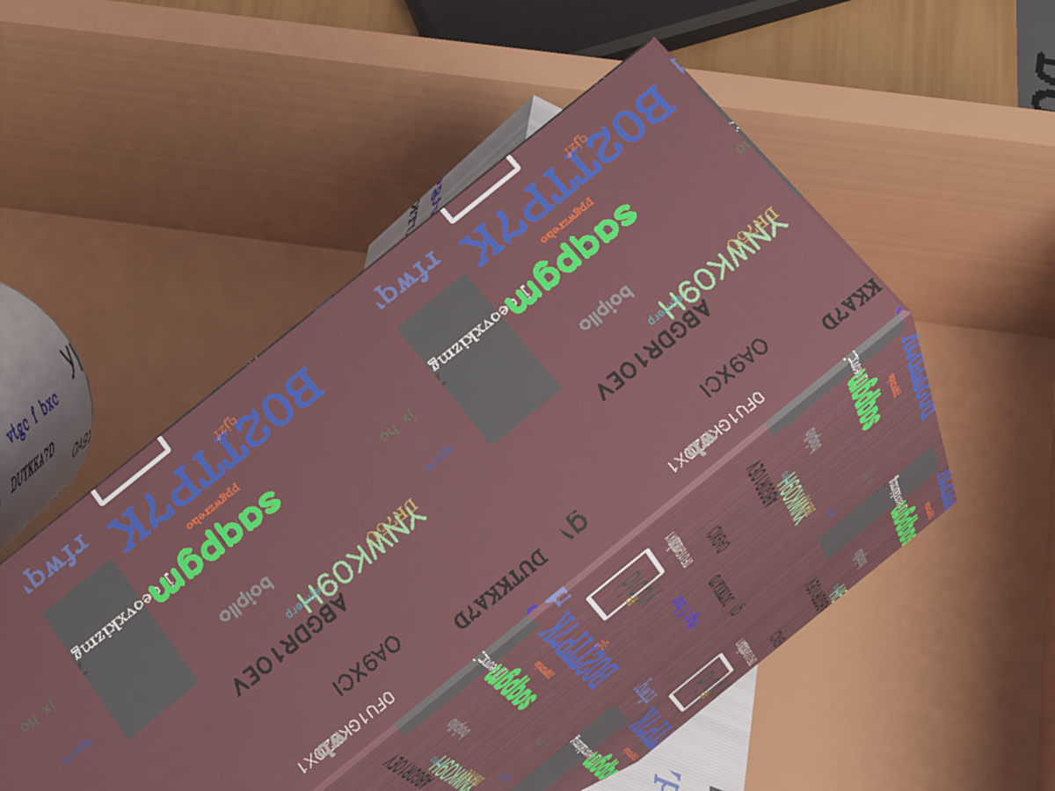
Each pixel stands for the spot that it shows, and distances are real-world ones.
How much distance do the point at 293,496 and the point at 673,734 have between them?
11.2cm

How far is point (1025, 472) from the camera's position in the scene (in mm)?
546

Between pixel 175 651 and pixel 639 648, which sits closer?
pixel 175 651

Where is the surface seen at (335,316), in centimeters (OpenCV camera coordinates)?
(-2.9, -1.2, 36.7)

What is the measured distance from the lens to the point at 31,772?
13.94 inches

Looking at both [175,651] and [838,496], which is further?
[838,496]

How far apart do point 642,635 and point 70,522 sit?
9.0cm

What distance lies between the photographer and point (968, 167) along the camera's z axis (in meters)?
0.514

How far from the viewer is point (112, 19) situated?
52.1 centimetres

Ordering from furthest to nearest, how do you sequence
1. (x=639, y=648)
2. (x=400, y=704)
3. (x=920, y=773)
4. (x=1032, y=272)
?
(x=1032, y=272) → (x=920, y=773) → (x=639, y=648) → (x=400, y=704)

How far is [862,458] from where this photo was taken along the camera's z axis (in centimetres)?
38.3

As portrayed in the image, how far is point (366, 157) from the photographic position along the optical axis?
54.3cm

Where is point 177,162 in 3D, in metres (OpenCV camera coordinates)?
(-0.080, -0.054, 0.556)

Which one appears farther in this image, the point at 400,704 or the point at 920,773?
the point at 920,773

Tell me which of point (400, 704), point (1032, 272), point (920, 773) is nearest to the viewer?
point (400, 704)

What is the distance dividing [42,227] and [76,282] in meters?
0.019

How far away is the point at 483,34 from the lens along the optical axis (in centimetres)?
60.1

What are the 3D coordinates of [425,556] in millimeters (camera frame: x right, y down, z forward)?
(-15, 23, 351)

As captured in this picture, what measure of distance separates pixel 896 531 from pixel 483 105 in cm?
14.9

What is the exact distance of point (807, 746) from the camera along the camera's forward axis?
51.2 cm

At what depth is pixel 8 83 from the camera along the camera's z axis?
0.539m

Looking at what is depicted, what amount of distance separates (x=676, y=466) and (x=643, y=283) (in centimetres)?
2.9
